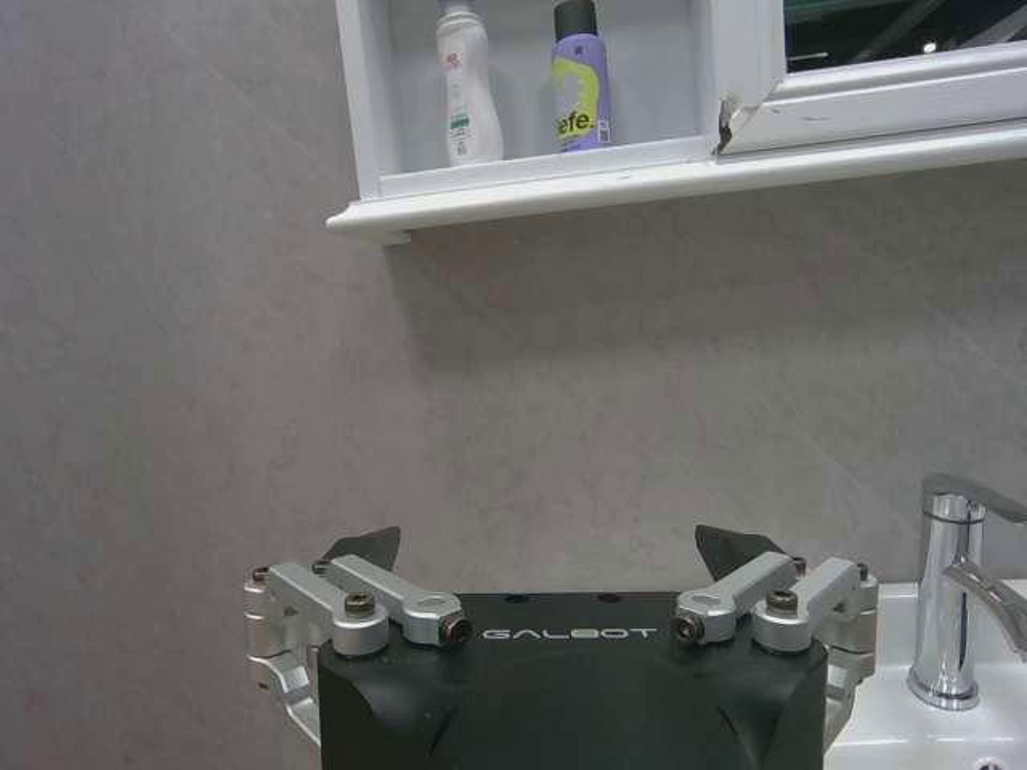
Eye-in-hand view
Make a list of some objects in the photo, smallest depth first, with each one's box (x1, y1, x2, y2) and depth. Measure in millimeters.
chrome faucet: [908, 475, 1027, 711], 482 mm
purple bottle: [552, 0, 611, 152], 489 mm
white wall cabinet: [327, 0, 1027, 242], 494 mm
white bottle: [436, 0, 504, 165], 503 mm
white sink: [825, 584, 1027, 770], 503 mm

